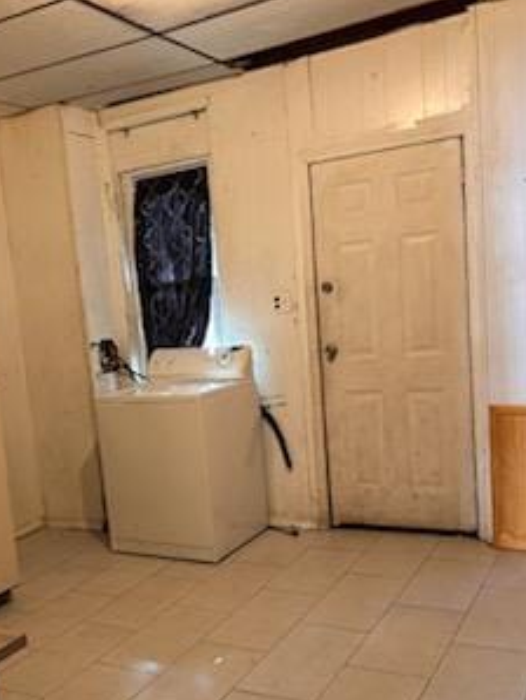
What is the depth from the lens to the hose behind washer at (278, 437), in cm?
427.7
